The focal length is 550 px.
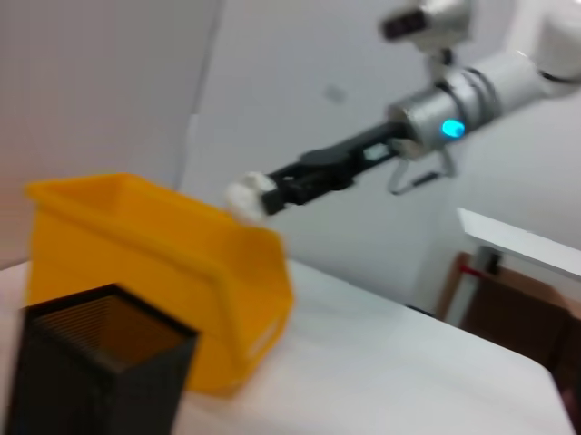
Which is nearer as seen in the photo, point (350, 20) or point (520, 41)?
point (350, 20)

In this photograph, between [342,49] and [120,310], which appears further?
[342,49]

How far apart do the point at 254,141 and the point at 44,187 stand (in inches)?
16.65

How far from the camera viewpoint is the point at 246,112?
2.755 feet

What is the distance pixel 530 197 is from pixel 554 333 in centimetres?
65.2

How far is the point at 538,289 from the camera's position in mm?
2525

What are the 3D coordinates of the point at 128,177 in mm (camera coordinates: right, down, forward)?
(-159, -44, 567)

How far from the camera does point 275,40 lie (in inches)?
31.67

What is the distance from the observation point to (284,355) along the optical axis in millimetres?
562

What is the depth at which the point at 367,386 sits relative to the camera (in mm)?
556

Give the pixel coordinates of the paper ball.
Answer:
(243, 192)

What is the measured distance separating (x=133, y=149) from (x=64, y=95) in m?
0.176

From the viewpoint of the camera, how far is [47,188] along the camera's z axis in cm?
47.0

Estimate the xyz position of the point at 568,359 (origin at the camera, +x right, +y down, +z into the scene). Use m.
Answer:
(1.223, 0.602, 2.404)

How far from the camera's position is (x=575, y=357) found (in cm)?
239.3

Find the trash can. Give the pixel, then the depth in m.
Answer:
[164, 263], 0.428 m

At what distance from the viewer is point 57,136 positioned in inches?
23.27

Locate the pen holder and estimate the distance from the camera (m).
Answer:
(92, 363), 0.277 m

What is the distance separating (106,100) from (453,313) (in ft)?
6.172

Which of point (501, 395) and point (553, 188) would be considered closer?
point (501, 395)
